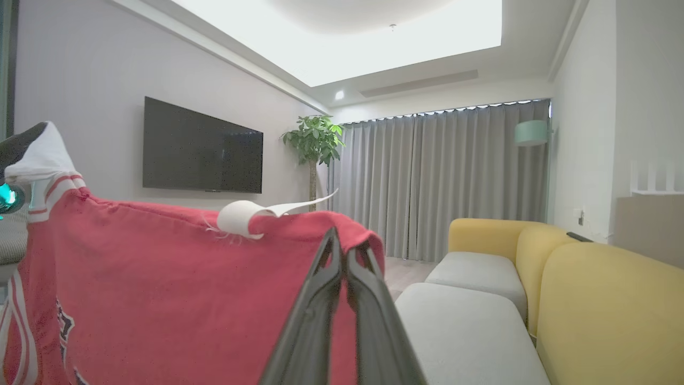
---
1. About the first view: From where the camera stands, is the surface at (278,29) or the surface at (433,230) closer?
Pretty sure it's the surface at (278,29).
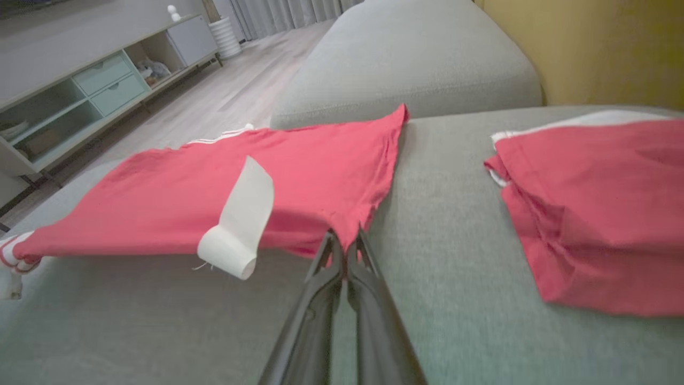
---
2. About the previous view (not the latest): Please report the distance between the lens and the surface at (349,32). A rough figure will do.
It's about 2.6 m away.
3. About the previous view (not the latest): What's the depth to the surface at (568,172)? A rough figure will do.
It's about 2.1 m away.
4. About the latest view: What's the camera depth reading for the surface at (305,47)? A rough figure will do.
It's roughly 2.4 m from the lens.
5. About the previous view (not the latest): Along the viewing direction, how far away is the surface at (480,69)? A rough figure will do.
Depth: 2.9 m.
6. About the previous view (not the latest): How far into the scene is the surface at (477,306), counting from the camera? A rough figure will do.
I'd estimate 1.2 m.
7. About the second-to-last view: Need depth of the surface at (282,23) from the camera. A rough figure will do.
Roughly 2.5 m.
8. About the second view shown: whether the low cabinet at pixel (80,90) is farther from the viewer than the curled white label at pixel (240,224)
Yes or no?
Yes
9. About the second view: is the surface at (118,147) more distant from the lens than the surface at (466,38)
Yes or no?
Yes
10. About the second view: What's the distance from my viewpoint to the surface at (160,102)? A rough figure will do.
About 2.3 m from the camera.
